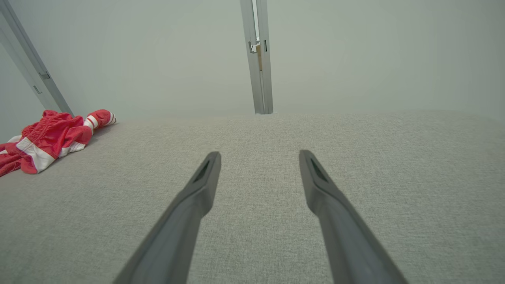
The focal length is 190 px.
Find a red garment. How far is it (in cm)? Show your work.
Location: (57, 136)
Edges: (41, 117), (63, 156)
Size in pixels = sqrt((63 - 41)^2 + (156 - 117)^2) = 45 px
Real size: about 9.6 cm
Depth = focal length * real size / size in pixels = 190 * 9.6 / 45 = 40.5 cm
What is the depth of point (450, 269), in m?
0.157
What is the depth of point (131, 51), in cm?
75.7
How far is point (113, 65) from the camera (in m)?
0.803
